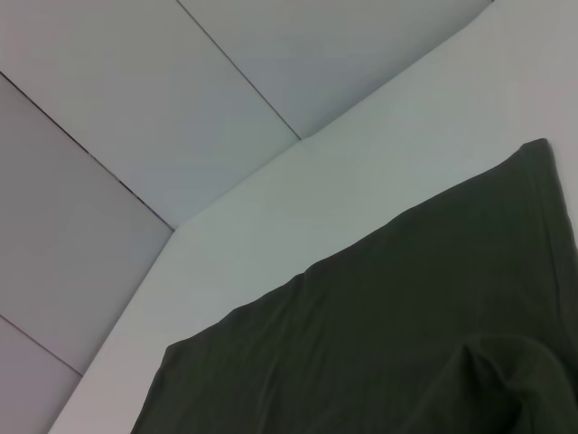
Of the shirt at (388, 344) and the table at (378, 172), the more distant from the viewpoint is the table.
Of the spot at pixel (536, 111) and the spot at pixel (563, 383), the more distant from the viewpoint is the spot at pixel (536, 111).
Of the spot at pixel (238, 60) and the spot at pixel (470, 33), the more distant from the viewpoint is the spot at pixel (238, 60).
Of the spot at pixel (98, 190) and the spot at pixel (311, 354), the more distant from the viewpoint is the spot at pixel (98, 190).
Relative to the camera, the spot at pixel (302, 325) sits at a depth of fifty-three centimetres.
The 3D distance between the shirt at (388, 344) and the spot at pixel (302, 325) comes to thirteen centimetres.
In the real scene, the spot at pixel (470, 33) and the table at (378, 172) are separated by twenty-nine centimetres, point to point.
